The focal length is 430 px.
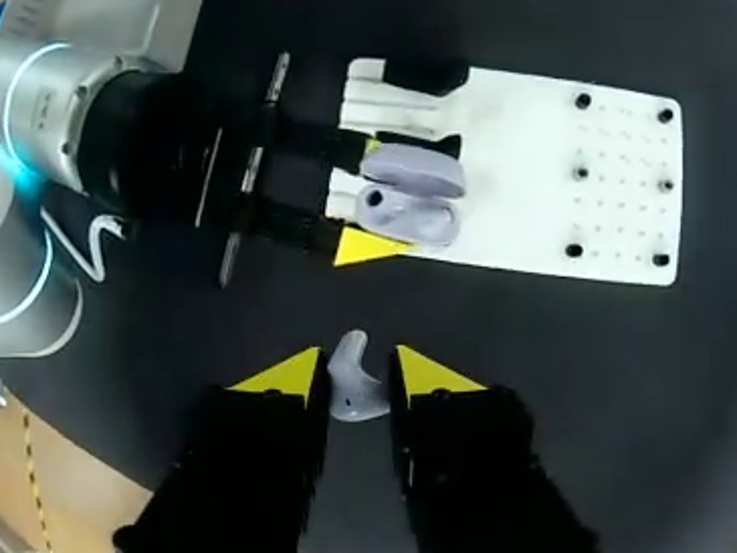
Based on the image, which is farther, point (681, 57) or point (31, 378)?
point (31, 378)

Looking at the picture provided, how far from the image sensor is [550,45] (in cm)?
29.8

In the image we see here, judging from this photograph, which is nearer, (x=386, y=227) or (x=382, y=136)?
(x=386, y=227)

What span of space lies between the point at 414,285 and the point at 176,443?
29.4cm

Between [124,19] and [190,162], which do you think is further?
[124,19]

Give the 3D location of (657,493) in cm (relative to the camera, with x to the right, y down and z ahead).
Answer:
(26.5, 22.2, 29.9)

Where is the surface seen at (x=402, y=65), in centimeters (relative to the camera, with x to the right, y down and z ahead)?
(2.6, -15.8, 29.3)

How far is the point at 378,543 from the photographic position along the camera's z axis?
354 mm

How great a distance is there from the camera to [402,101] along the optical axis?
0.320 m

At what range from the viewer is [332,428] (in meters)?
0.355

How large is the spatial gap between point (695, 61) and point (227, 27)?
45.9 centimetres

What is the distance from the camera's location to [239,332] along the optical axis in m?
0.364

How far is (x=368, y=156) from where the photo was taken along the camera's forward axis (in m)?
0.184

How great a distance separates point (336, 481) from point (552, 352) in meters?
0.217

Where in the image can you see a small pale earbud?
[352, 378]

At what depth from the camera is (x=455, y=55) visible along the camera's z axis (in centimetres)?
31.5

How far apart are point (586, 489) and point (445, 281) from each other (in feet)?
0.773

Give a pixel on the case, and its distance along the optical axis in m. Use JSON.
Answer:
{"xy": [412, 190], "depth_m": 0.187}

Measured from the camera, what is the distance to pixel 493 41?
0.308 meters
